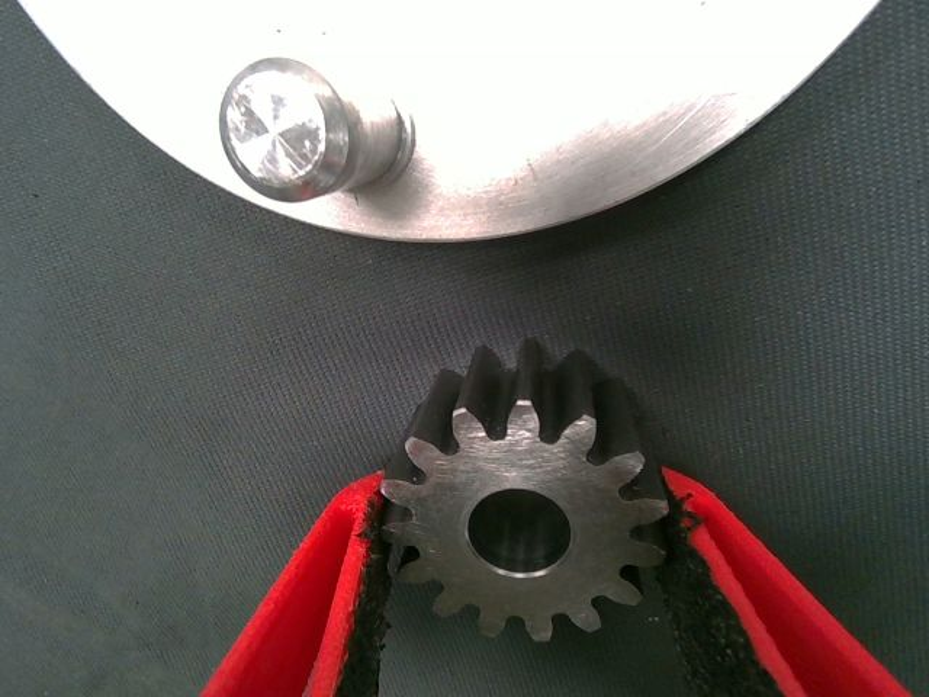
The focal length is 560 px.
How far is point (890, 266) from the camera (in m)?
0.081
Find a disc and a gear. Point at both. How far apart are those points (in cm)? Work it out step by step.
Disc: pixel (581, 100), depth ≈ 7.4 cm
Gear: pixel (521, 530), depth ≈ 8.7 cm
Gap across the image ≈ 6.2 cm
Depth gap = 8.7 - 7.4 = 1.3 cm
Straight-line distance = √(gap across the image² + depth gap²) = √(6.2² + 1.3²) = 6.3 cm
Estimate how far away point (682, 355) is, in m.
0.090
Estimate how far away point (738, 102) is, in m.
0.072
